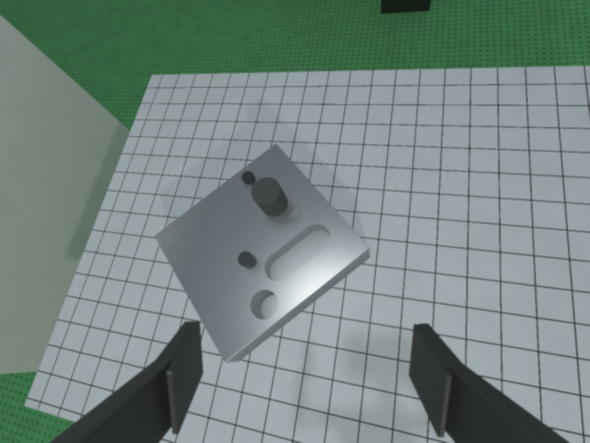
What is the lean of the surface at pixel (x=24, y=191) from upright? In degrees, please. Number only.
0

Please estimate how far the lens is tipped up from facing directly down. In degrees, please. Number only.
24

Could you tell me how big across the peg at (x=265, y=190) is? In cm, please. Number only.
3.6

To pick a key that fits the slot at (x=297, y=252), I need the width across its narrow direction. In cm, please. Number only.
3.5

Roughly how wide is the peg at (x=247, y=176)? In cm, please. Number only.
1.7

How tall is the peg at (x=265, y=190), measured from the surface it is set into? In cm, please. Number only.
3.9

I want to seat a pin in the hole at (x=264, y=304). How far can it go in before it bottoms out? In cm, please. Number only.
4.2

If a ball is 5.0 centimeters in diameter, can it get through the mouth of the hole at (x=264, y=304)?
No

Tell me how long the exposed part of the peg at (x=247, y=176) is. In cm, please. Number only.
0.7

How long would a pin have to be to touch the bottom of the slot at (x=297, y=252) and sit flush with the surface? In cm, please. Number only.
2.4

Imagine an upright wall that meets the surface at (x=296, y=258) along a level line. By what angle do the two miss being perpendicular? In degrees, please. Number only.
0

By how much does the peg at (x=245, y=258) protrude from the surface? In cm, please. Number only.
1.6

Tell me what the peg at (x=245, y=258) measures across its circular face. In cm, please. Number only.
1.9

